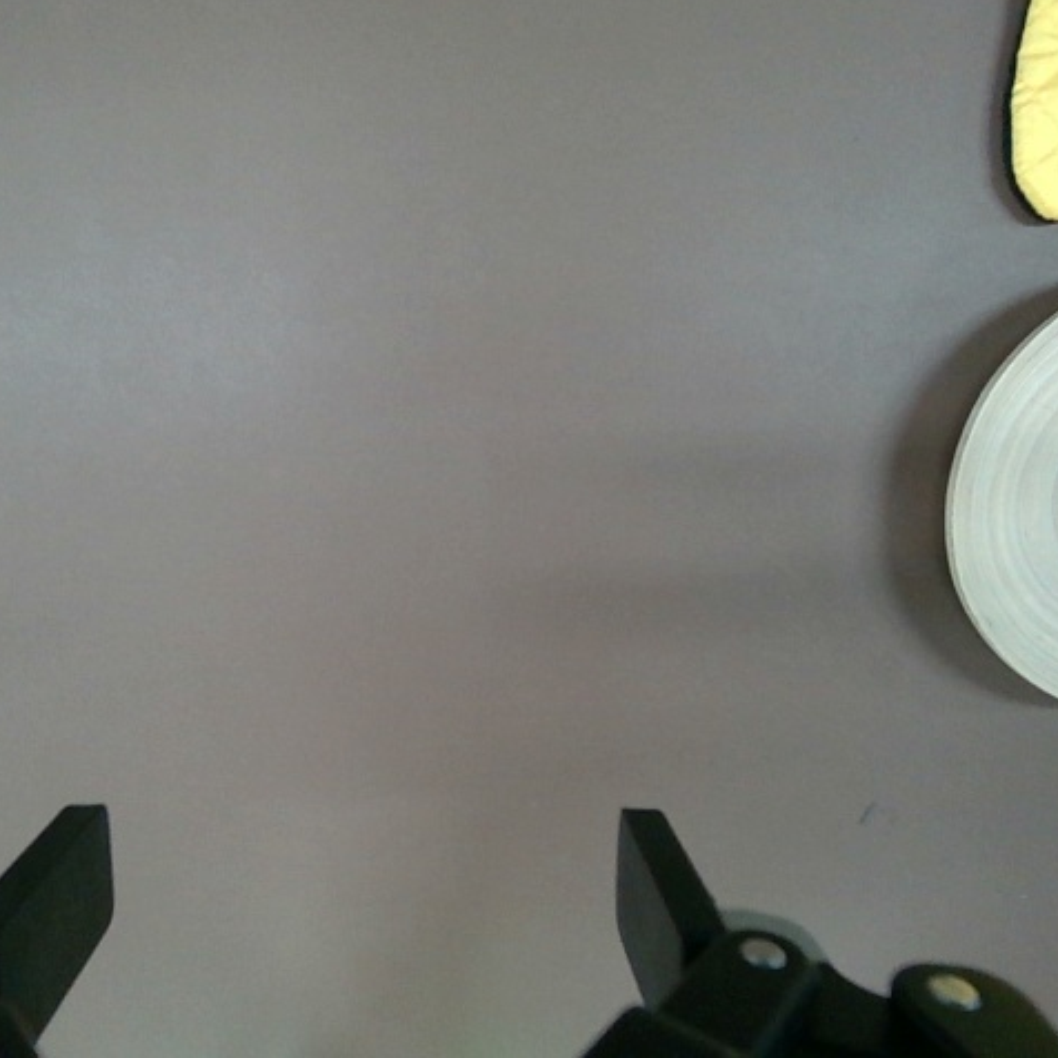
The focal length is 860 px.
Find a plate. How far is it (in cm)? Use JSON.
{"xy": [1036, 478], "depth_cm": 55.7}
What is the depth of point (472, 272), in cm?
56.8
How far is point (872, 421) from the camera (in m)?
0.582
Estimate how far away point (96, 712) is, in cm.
62.6
